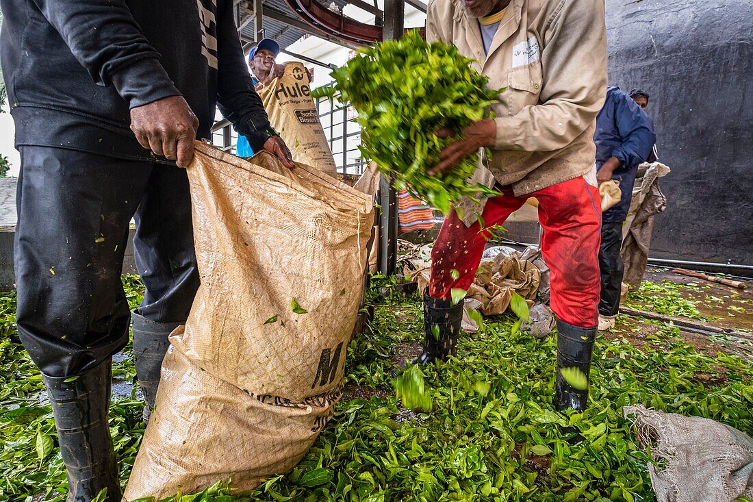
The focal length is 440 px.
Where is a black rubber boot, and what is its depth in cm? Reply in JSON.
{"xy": [150, 356], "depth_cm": 133.0}
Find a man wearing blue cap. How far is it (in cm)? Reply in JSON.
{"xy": [261, 76], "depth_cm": 290.0}
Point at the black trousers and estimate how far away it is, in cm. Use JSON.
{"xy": [93, 253], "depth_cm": 103.0}
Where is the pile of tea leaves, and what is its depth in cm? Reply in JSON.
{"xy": [415, 111], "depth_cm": 119.4}
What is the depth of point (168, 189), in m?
1.252
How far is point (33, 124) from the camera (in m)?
0.973
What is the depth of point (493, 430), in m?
1.421
